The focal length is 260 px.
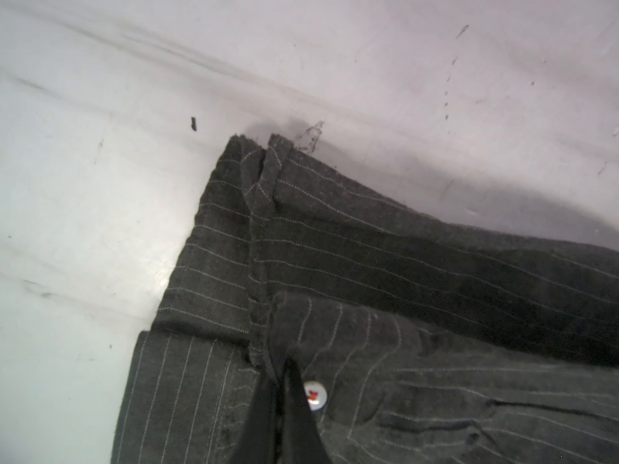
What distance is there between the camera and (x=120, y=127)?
124 mm

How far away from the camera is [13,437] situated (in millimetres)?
140

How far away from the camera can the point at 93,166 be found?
0.410 feet

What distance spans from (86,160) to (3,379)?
132 mm

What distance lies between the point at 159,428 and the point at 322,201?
0.450 ft

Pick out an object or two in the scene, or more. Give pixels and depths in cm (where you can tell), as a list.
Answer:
- pale button [315,395]
- pinstriped shirt [398,261]: 14.0 cm

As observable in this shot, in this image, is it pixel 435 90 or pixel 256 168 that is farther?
pixel 435 90

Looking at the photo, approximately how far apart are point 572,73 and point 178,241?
0.22 meters

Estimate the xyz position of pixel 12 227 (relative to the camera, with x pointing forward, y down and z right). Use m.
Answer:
(0.124, -0.002, -0.160)

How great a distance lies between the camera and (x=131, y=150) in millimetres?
126

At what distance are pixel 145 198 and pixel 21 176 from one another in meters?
0.07

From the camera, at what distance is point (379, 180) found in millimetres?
143

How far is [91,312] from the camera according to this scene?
135mm

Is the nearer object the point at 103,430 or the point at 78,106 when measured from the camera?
the point at 78,106

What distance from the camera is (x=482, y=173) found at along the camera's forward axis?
0.15m

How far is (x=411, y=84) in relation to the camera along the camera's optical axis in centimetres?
13.8

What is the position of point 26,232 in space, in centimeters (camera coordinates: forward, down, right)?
(12.5, 0.0, -15.3)
